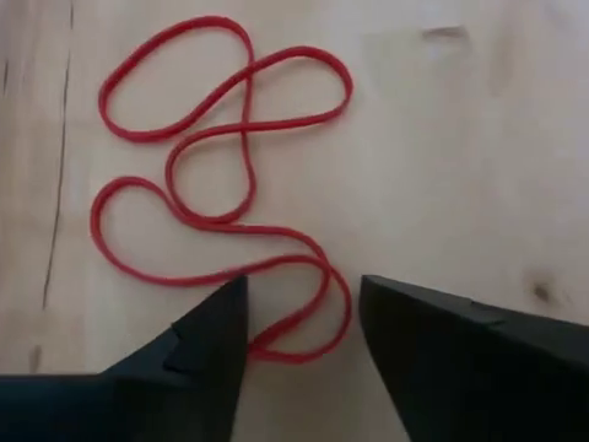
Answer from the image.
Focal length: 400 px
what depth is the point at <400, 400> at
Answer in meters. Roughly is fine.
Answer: I'd estimate 0.08 meters.
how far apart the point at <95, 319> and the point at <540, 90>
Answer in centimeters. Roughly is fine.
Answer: About 16 centimeters.
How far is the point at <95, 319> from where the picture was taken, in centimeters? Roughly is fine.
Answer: Estimated at 11 centimeters.
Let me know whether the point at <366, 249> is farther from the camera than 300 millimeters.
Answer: No
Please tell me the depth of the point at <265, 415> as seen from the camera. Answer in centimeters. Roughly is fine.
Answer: It's about 10 centimeters away.
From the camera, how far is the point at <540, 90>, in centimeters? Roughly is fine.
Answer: About 14 centimeters.
